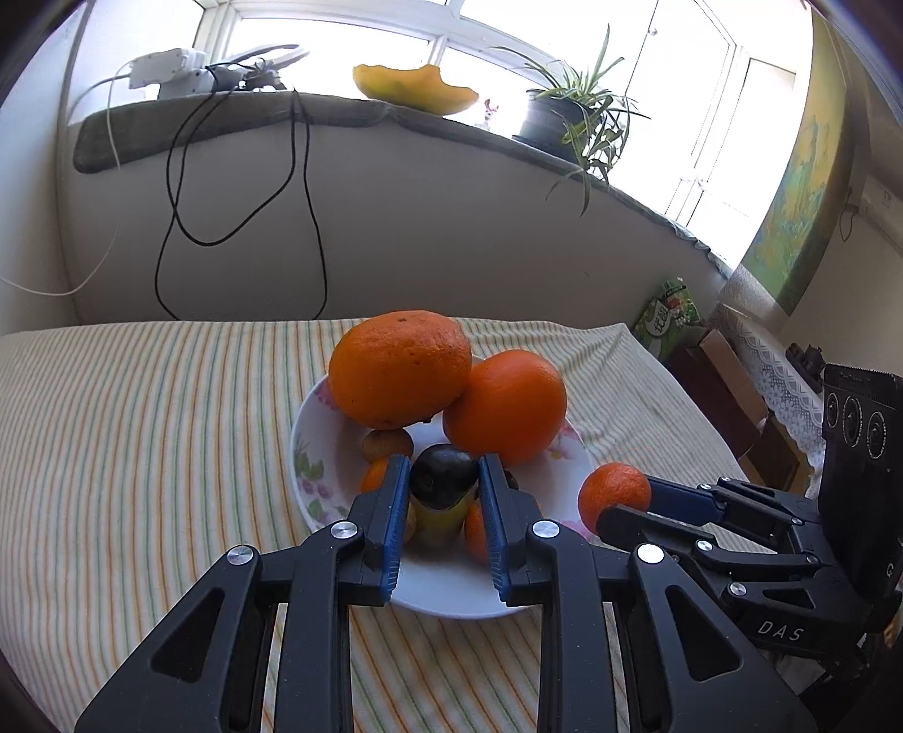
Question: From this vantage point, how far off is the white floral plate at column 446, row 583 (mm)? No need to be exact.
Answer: 134mm.

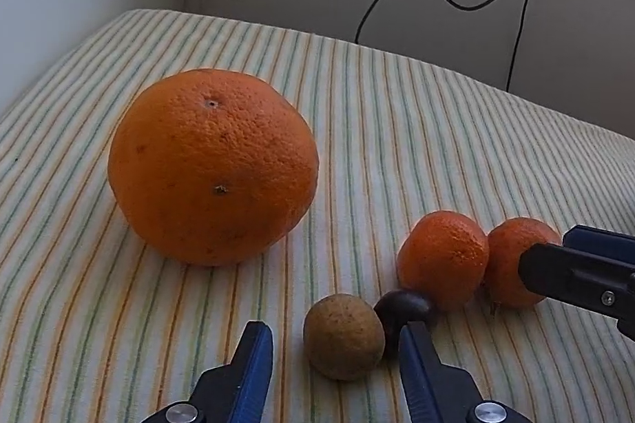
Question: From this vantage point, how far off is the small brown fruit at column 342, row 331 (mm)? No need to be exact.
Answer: 119mm.

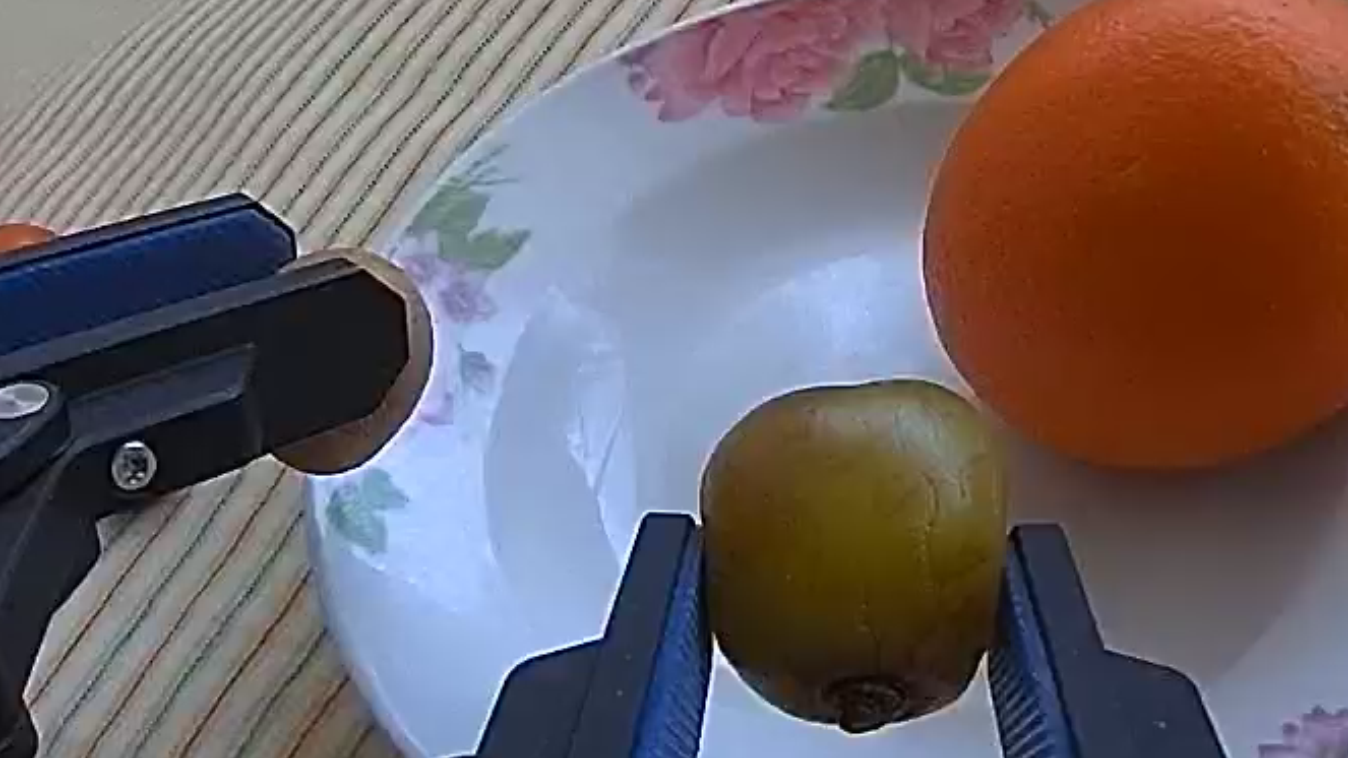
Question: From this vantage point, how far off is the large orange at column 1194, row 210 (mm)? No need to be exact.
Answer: 138mm.

